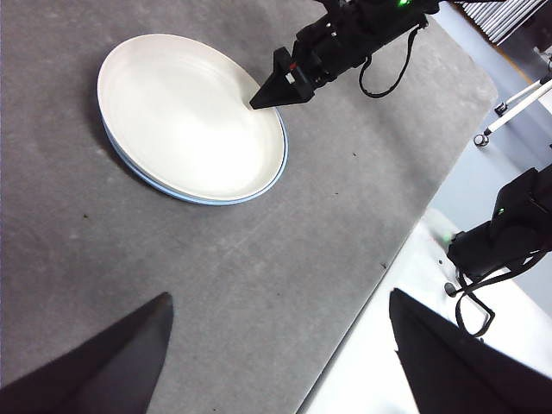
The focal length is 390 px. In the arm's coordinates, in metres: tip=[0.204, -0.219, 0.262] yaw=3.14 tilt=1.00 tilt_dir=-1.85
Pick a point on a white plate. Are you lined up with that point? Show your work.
White plate: at (186, 112)
Where the gripper would land if lowered straight down: (164, 402)
Error right in the picture ≈ -0.026 m (measured in the arm's xy plane; from this camera angle, the point appears right of the landing spot)
Error up in the picture ≈ 0.290 m
Picture right, in the arm's axes = (cos(yaw), sin(yaw)) = (cos(3.14), sin(3.14)) = (-1.000, 0.002)
Picture up, in the arm's axes = (-sin(yaw), cos(yaw)) = (-0.002, -1.000)
Move = error right × picture right + error up × picture up = -0.026 × (-1.000, 0.002) + 0.290 × (-0.002, -1.000) = (0.025, -0.290) m
Goal = tip + move = (0.204, -0.219) + (0.025, -0.290) = (0.229, -0.509) m
Distance to move = √(0.025² + (-0.290)²) = 0.291 m
Lined up (within 0.02 m)? 0.291 ≥ 0.02, so no
